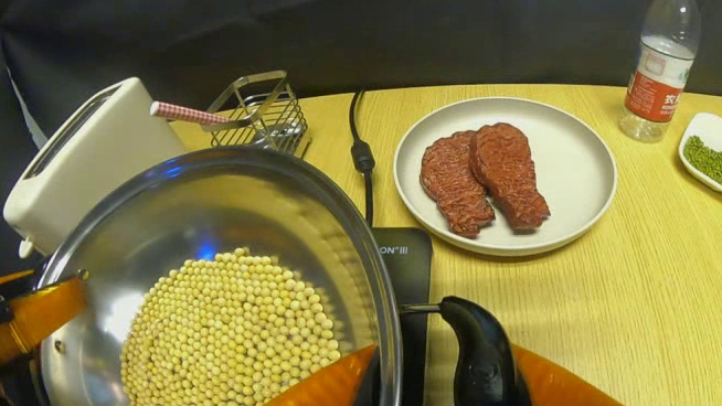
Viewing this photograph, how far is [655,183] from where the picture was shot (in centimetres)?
26.2

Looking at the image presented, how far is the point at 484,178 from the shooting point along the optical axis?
29.6 cm

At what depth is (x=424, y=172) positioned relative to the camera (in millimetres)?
327

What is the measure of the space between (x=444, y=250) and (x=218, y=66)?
418mm

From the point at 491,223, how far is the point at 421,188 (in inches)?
3.08

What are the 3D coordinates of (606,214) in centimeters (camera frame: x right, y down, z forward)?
(21.5, 1.1, 25.9)

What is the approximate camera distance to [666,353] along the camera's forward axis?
162 millimetres

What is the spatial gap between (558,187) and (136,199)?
35.8cm

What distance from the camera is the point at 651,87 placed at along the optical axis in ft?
0.828

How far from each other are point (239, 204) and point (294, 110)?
208mm

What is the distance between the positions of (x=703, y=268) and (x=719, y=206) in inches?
3.70

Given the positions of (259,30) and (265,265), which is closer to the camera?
(265,265)

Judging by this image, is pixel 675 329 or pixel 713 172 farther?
pixel 713 172

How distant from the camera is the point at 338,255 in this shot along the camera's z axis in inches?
7.23

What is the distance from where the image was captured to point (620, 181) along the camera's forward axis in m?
0.278

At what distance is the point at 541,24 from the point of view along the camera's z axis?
0.354m

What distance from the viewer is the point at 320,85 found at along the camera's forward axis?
19.04 inches

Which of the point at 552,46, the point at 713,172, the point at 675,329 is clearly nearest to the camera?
the point at 675,329

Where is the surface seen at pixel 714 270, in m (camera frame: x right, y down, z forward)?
(0.294, 0.067, 0.182)

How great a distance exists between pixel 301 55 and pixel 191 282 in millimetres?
356

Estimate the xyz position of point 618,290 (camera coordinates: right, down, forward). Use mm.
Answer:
(194, 79, 212)

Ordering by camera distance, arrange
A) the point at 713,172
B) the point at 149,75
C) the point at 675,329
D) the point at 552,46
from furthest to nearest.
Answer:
the point at 149,75 → the point at 552,46 → the point at 713,172 → the point at 675,329

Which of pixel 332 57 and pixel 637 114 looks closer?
pixel 637 114
